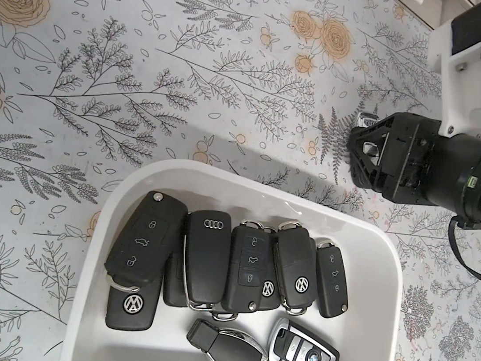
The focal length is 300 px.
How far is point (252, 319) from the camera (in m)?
0.28
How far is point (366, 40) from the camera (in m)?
0.35
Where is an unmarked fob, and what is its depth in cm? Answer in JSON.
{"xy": [228, 353], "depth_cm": 24.8}
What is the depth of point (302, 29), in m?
0.31
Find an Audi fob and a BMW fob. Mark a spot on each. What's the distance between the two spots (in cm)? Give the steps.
Audi fob: pixel (209, 257), depth ≈ 22.2 cm
BMW fob: pixel (305, 358), depth ≈ 27.8 cm
Difference across the image ≈ 12.2 cm
Depth difference = 27.8 - 22.2 = 5.6 cm
Distance = √(difference across the image² + depth difference²) = √(12.2² + 5.6²) = 13.4 cm
